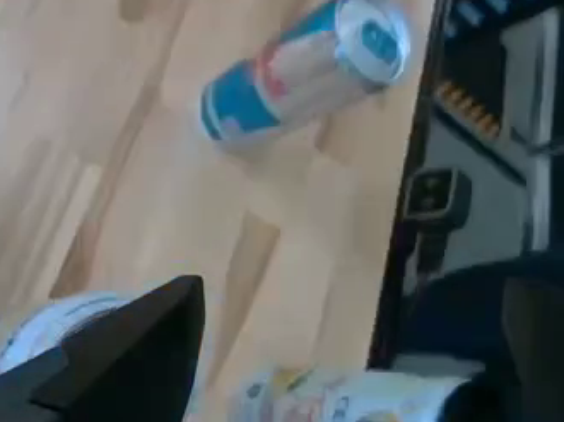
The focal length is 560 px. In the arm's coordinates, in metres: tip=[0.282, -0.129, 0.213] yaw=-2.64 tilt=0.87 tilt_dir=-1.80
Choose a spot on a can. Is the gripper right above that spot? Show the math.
Can: pixel (335, 58)
Going straight down, the gripper lands at: (56, 334)
Gap right in the picture ≈ 0.080 m
Gap up in the picture ≈ 0.128 m
Picture right, in the arm's axes = (cos(yaw), sin(yaw)) = (cos(-2.64), sin(-2.64)) = (-0.877, -0.481)
Picture up, in the arm's axes = (-sin(yaw), cos(yaw)) = (0.481, -0.877)
Move = gap right × picture right + gap up × picture up = 0.080 × (-0.877, -0.481) + 0.128 × (0.481, -0.877) = (-0.009, -0.151) m
New position = tip + move = (0.282, -0.129) + (-0.009, -0.151) = (0.273, -0.280) m
Length of the move = √((-0.009)² + (-0.151)²) = 0.151 m
Lined up (within 0.02 m)? 0.151 ≥ 0.02, so no
